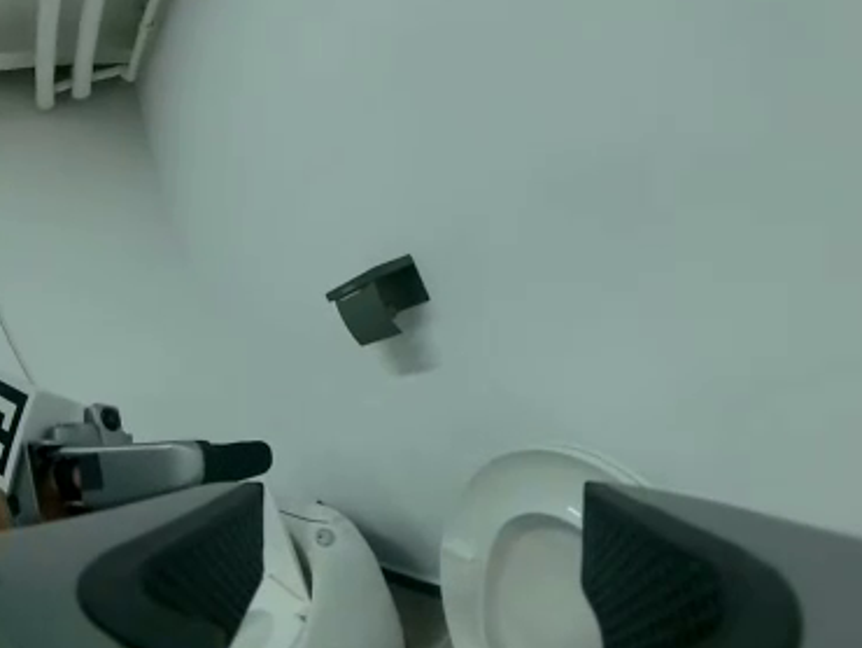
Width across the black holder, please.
17.6cm or so.
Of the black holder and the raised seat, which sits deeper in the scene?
The black holder, by depth.
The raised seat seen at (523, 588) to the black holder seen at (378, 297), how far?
Best guess: 50.3cm.
